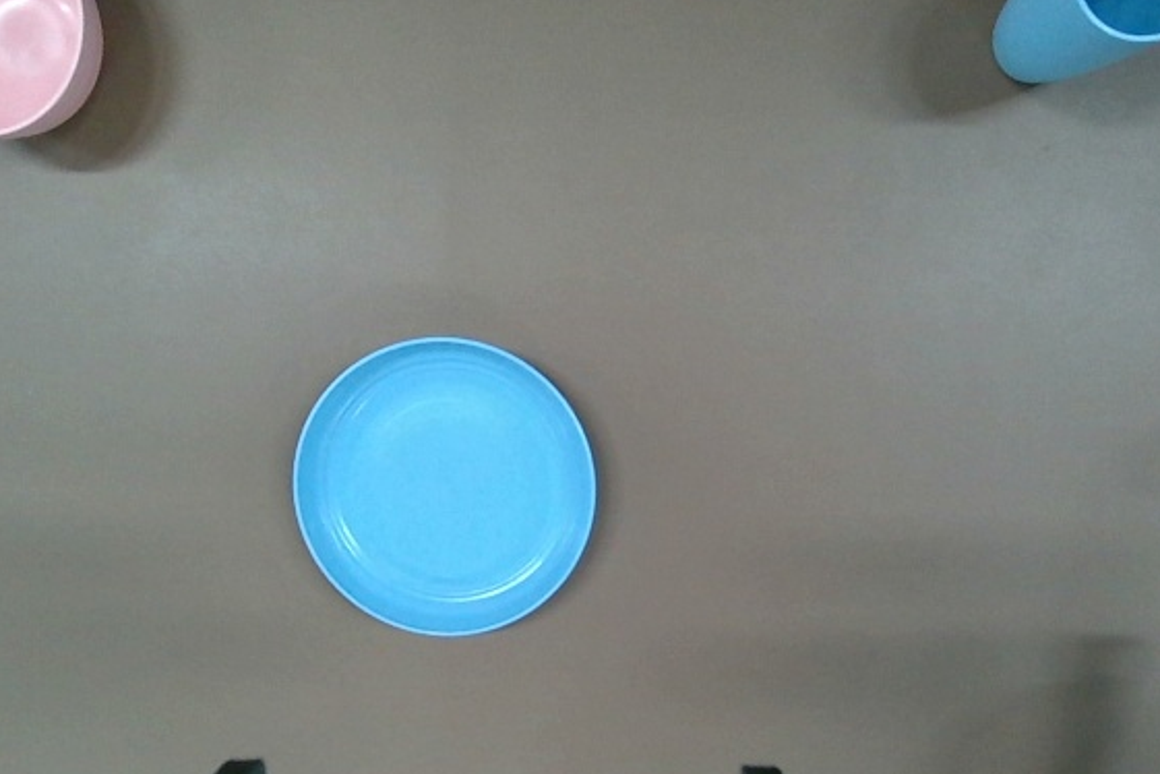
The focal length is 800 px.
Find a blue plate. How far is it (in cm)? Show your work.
Location: (445, 485)
Edges: (292, 487), (596, 487)
Apparent span = 596 - 292 = 304 px
True span ≈ 20.3 cm
Distance = focal length × true span / apparent span = 800 × 20.3 / 304 = 53.4 cm
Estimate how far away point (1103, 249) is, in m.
0.513
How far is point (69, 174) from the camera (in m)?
0.523
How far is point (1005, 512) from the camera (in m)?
0.546
